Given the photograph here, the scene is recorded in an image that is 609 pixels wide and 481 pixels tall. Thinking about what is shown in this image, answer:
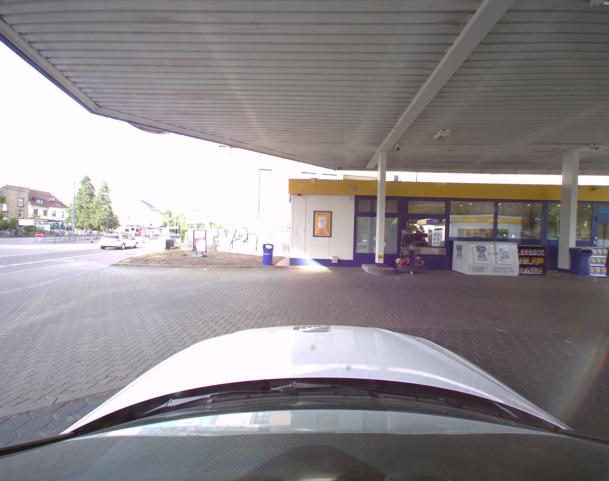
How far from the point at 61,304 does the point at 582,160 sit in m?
18.0

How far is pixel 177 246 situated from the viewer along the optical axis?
2198 cm

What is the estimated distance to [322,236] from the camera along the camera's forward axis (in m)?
9.34

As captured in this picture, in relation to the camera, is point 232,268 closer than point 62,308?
No

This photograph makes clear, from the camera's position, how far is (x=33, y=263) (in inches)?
476

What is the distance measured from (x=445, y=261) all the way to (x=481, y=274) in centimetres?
128

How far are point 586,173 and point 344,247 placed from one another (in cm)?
1181

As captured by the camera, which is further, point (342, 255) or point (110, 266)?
point (110, 266)

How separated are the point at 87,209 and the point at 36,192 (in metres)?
20.7

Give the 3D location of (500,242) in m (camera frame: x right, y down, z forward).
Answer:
(7.00, 0.12, 8.32)

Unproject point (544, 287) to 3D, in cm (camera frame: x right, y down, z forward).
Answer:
(689, 140, 665)

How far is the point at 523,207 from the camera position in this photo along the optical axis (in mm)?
11135

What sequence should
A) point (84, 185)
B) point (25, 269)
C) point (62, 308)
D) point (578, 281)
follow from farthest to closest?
point (84, 185) → point (25, 269) → point (578, 281) → point (62, 308)

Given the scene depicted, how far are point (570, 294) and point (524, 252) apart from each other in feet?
10.3

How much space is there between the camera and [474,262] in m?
8.24

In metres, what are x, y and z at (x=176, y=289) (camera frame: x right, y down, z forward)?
(-3.66, 1.38, 6.28)

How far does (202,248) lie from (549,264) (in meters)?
16.2

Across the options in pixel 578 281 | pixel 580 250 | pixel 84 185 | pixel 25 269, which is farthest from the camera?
pixel 84 185

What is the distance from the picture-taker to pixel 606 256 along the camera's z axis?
8.43 meters

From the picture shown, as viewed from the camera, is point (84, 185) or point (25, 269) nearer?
point (25, 269)

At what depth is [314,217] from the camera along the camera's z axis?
9330 mm

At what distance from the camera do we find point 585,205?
994cm

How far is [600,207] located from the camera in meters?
10.4
